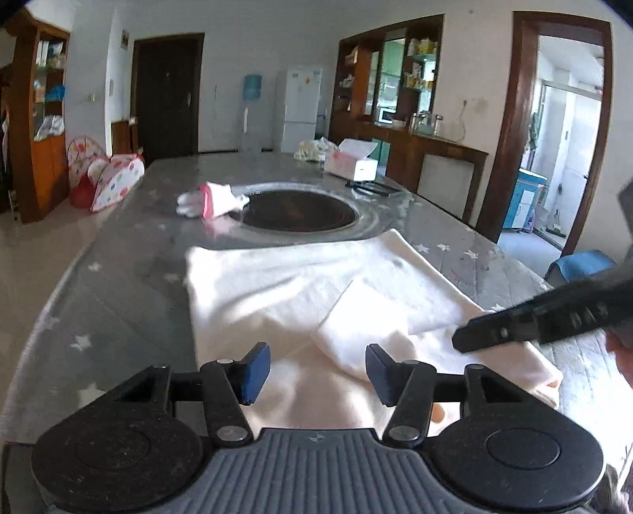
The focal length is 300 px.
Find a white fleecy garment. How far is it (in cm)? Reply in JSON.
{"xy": [280, 297], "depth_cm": 27.9}
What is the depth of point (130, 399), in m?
0.068
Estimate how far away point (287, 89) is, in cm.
335.6
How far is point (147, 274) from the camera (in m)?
0.299
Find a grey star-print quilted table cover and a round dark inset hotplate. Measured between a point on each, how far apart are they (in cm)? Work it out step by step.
Grey star-print quilted table cover: pixel (115, 316), depth ≈ 23.4 cm
Round dark inset hotplate: pixel (282, 209), depth ≈ 51.2 cm
Offset across the image ≈ 20.7 cm
Depth offset = 51.2 - 23.4 = 27.8 cm
Total distance = √(offset across the image² + depth offset²) = √(20.7² + 27.8²) = 34.7 cm
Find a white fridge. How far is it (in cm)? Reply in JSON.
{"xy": [297, 84], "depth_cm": 335.2}
